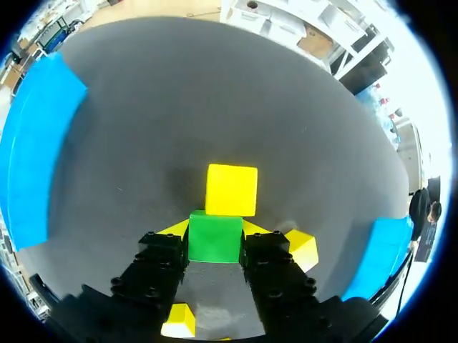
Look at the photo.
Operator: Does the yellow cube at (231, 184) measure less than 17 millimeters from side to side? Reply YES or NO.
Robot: NO
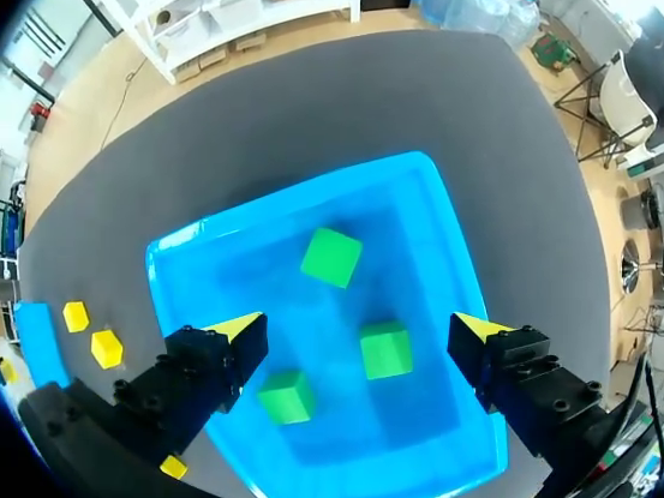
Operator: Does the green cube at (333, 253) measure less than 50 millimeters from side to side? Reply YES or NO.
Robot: YES
